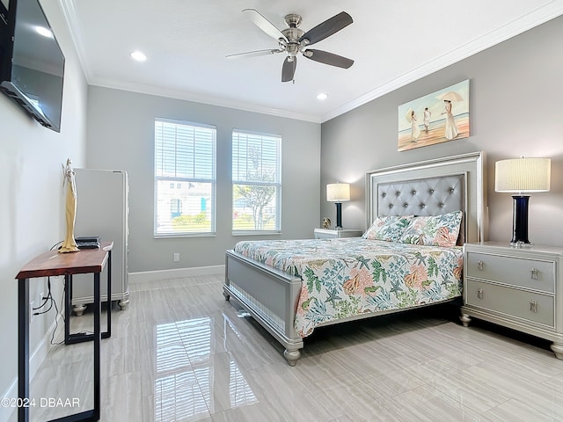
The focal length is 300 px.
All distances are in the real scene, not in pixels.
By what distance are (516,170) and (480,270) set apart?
88cm

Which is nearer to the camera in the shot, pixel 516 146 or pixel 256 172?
pixel 516 146

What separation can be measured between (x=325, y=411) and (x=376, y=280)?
108 centimetres

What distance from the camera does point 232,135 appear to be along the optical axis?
4.93m

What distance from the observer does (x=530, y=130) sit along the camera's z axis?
2.70 meters

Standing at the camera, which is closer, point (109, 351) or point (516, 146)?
point (109, 351)

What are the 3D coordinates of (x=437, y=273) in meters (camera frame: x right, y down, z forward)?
(1.39, 0.56, 2.66)

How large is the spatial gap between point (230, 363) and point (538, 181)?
8.95ft

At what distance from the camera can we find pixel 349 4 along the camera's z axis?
2533 mm

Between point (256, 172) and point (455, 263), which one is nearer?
point (455, 263)

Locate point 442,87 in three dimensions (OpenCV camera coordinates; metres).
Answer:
(1.86, -1.44, 3.47)

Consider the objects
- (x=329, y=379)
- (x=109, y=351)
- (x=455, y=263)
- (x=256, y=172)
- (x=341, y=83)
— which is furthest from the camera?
(x=256, y=172)

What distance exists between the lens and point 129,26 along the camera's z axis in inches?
113

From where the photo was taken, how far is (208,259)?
187 inches

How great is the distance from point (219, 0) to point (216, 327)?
2.79 m

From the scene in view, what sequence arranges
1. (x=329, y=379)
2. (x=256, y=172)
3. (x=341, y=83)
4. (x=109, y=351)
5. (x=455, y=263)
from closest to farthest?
(x=329, y=379), (x=109, y=351), (x=455, y=263), (x=341, y=83), (x=256, y=172)

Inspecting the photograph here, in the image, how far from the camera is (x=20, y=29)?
4.62 ft

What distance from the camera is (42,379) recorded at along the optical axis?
1.82 m

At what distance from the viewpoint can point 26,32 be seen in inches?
58.7

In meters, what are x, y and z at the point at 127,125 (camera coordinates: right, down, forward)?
(-2.17, -1.21, 4.23)

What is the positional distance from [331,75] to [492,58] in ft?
5.66

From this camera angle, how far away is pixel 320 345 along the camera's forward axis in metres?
2.32

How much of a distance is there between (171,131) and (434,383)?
438 cm
